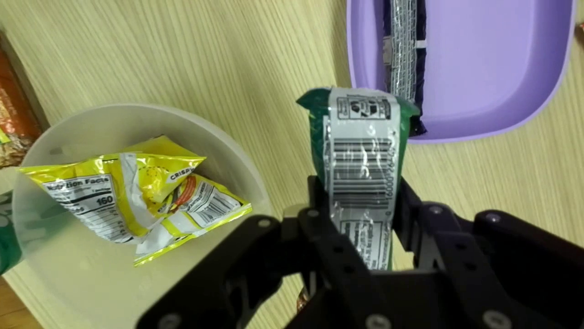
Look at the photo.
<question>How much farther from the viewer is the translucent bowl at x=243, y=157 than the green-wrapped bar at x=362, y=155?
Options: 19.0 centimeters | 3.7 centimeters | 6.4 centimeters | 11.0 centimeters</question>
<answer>19.0 centimeters</answer>
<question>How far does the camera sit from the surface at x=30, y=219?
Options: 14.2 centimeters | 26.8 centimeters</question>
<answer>26.8 centimeters</answer>
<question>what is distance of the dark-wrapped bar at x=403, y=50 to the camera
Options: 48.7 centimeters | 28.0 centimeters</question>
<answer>28.0 centimeters</answer>
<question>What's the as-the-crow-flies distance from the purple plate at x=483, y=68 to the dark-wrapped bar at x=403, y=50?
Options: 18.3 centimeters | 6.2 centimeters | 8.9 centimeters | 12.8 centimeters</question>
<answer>8.9 centimeters</answer>
